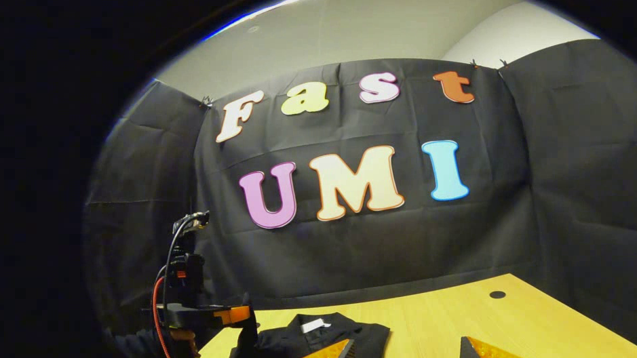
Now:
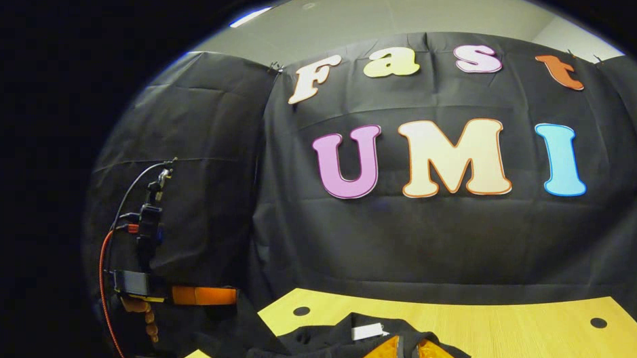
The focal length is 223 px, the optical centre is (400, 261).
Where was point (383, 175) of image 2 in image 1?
[301, 205]
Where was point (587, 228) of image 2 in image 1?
[478, 222]
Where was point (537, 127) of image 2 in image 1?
[424, 145]
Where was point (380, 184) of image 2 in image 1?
[298, 213]
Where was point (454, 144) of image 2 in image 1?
[355, 172]
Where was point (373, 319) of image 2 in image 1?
[315, 317]
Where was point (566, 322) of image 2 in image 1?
[468, 298]
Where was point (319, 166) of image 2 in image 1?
[246, 201]
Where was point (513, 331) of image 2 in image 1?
[422, 310]
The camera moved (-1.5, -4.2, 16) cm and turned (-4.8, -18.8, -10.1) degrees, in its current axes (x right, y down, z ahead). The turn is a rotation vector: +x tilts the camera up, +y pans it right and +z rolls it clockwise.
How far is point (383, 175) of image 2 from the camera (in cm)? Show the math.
Match in image 1: (301, 205)
Lens distortion: too large to triangulate
Depth ≈ 71.9 cm
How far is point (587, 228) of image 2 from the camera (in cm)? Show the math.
Match in image 1: (478, 222)
Lens distortion: too large to triangulate
Depth ≈ 58.4 cm
